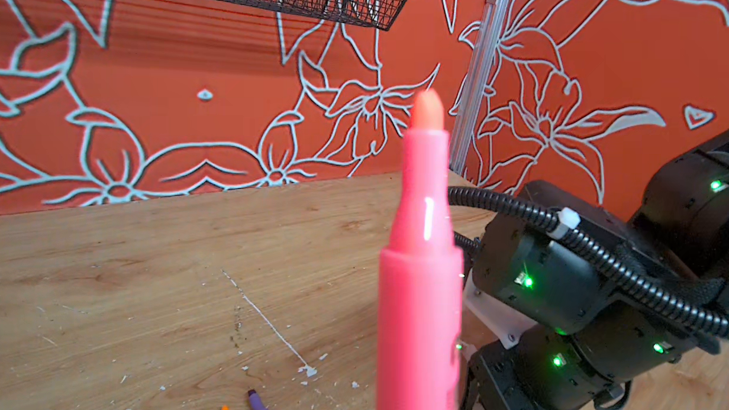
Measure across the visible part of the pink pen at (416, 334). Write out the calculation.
True size: about 1.4 cm
Edges: (378, 334), (457, 336)
Size in pixels = sqrt((457 - 378)^2 + (336 - 334)^2) = 79 px
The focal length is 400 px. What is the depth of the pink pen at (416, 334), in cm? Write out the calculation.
Depth = focal length * true size / size in pixels = 400 * 1.4 / 79 = 7.1 cm
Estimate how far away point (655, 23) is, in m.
0.659
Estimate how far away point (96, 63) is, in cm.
47.2
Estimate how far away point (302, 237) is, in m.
0.557
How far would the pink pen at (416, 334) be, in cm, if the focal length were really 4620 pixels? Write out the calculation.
Depth = focal length * true size / size in pixels = 4620 * 1.4 / 79 = 81.9 cm
